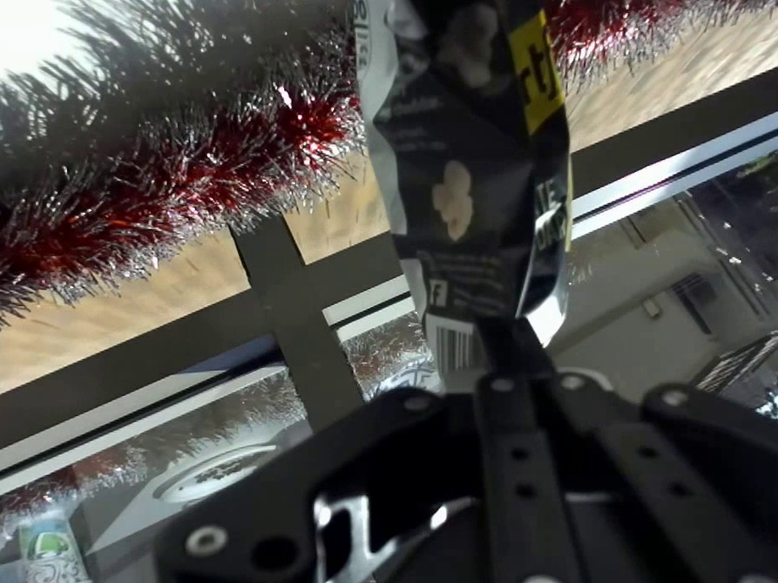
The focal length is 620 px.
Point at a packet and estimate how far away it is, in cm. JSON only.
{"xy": [462, 101], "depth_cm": 14.0}
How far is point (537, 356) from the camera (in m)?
0.141
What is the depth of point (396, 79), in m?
0.147
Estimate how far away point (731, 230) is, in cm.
337.0
